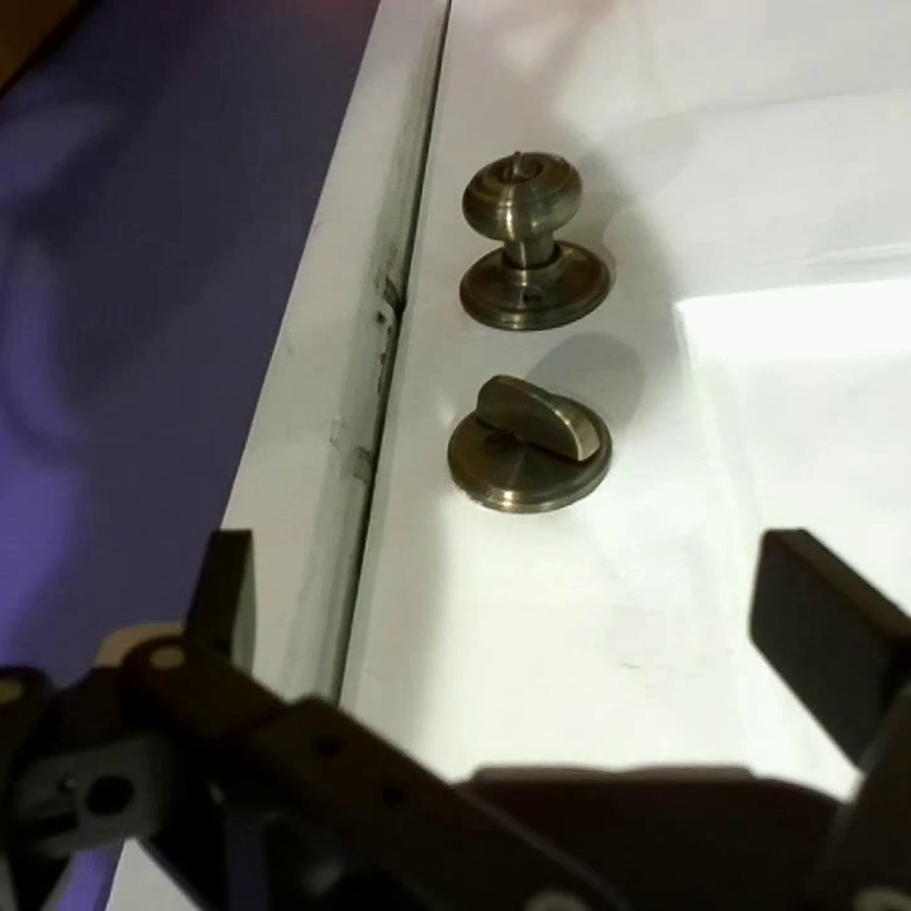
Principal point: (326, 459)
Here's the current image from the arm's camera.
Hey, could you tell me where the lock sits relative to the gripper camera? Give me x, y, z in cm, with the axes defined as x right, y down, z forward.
(7.7, -0.4, 35.0)

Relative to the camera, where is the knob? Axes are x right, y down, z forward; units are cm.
(8.4, -9.7, 39.9)

